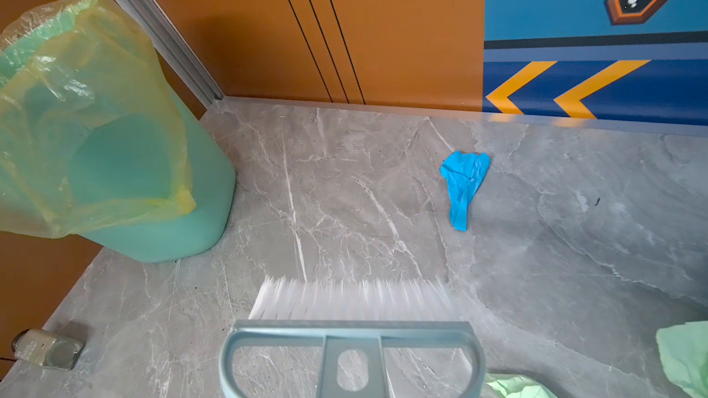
Prompt: Could you tell me how long the small jar at x=48, y=349 is in the real world?
Response: about 4.1 inches

Prompt: In this image, which is closer: the blue scrap at x=463, y=183 or the grey-blue brush at x=353, y=330?
Response: the grey-blue brush

Prompt: Tell me the distance from the camera to the yellowish plastic liner at x=68, y=121.
Response: about 10.0 inches

Prompt: Roughly how far is the small jar at x=48, y=349 from the blue scrap at x=463, y=183 in the actual scene?
Response: about 24.3 inches

Prompt: If I drew a straight line from the yellowish plastic liner at x=68, y=121 to the grey-blue brush at x=353, y=330, how long would it be?
Response: about 11.7 inches

